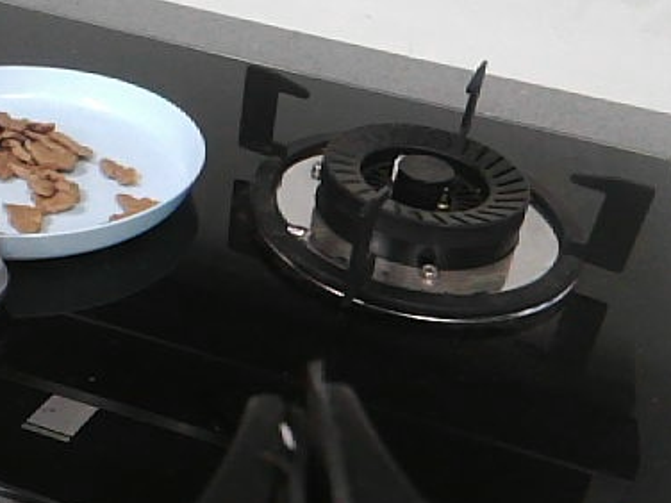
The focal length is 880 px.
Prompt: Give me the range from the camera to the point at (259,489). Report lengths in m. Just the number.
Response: 0.088

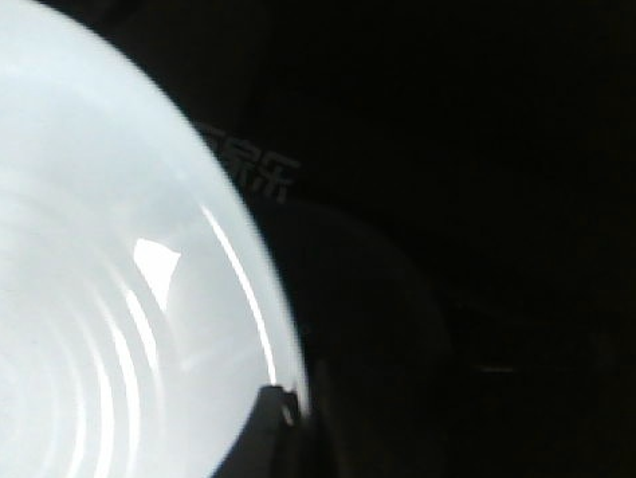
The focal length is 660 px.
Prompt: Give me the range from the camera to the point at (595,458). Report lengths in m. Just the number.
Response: 0.179

